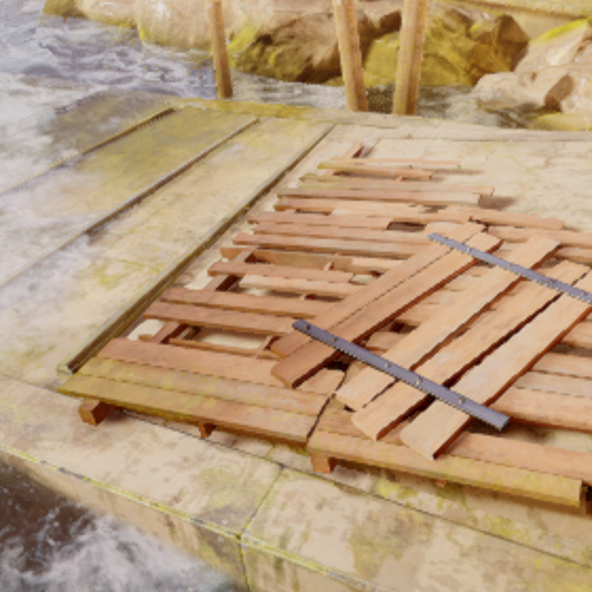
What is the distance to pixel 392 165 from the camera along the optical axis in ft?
28.2

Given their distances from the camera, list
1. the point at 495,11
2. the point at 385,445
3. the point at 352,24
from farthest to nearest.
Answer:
the point at 495,11, the point at 352,24, the point at 385,445

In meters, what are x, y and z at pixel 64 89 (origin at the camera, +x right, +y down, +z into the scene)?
(-4.15, -3.82, 12.46)

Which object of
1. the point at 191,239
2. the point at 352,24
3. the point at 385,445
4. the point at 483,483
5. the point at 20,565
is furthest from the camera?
the point at 352,24

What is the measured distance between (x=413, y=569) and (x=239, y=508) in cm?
117

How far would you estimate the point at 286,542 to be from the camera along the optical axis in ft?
14.5

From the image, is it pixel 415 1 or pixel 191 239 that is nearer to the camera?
pixel 191 239

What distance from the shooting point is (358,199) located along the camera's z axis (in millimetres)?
7563

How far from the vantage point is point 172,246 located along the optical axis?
7593 millimetres

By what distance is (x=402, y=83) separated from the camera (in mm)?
10034

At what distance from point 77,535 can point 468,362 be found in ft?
10.4

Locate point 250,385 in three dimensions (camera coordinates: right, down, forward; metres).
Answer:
(-0.30, 0.61, 5.16)

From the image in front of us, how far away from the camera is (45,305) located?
7.00 metres

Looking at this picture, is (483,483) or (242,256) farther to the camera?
(242,256)

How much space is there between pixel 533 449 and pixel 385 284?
2102 mm

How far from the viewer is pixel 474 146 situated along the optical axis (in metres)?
8.64

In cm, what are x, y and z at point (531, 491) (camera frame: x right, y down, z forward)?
(133, 106, 384)

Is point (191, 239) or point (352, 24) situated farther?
point (352, 24)

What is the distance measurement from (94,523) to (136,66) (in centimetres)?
1193

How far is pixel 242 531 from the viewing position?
452cm

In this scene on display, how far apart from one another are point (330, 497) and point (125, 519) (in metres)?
1.45

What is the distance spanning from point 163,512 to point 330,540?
3.69 feet

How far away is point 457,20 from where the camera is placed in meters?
11.6
